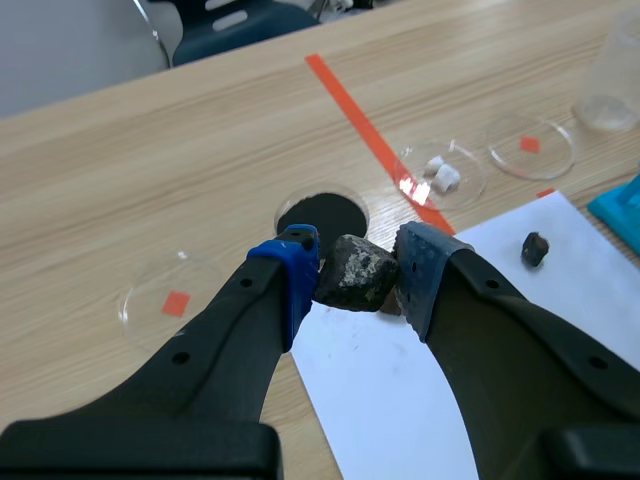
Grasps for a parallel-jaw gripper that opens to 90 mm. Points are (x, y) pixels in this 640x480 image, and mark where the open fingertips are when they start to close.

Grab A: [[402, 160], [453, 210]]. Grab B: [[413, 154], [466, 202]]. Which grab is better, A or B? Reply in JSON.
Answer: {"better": "B", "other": "slips"}

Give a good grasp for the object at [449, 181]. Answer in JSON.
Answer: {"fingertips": [[419, 191], [460, 165]]}

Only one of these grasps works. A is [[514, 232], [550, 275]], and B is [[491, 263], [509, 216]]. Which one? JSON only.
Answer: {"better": "A", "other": "misses"}

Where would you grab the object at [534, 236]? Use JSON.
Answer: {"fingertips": [[509, 252], [554, 254]]}

